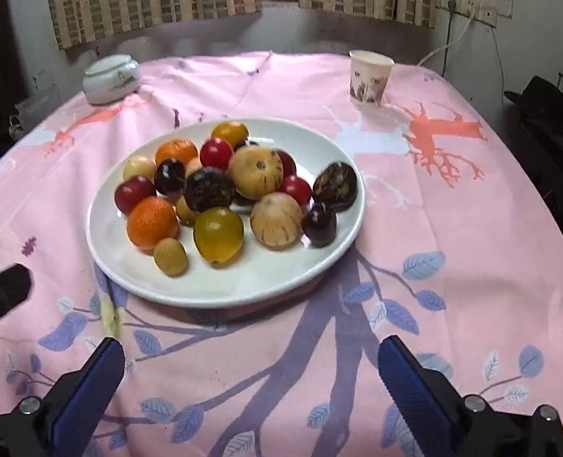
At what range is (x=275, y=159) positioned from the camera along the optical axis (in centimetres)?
25.3

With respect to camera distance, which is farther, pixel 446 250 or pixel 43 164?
pixel 43 164

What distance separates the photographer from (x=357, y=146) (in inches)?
14.42

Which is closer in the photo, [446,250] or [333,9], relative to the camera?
[446,250]

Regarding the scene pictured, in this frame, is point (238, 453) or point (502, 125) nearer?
point (238, 453)

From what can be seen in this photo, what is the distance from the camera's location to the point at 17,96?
107.9 centimetres

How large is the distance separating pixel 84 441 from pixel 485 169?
0.447 m

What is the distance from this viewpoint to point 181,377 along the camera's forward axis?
178 mm

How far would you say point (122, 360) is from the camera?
0.327 ft

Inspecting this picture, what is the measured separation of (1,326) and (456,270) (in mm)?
415

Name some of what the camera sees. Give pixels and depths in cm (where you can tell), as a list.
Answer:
- small tan round fruit (169, 255): 21.9 cm
- yellow-orange fruit (229, 134)
- yellow-green tomato-like fruit (217, 233): 22.3 cm
- white plate (257, 275): 22.9 cm
- orange mandarin (152, 221): 22.8 cm

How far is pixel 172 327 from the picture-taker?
205mm

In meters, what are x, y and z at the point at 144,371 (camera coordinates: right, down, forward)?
(-0.092, 0.097, 0.177)

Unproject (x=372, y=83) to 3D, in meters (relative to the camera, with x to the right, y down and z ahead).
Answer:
(0.146, -0.227, 0.428)

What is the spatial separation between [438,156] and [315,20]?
91.9cm

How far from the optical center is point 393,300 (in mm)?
220

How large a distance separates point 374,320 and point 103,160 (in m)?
0.385

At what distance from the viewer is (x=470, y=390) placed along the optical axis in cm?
16.1
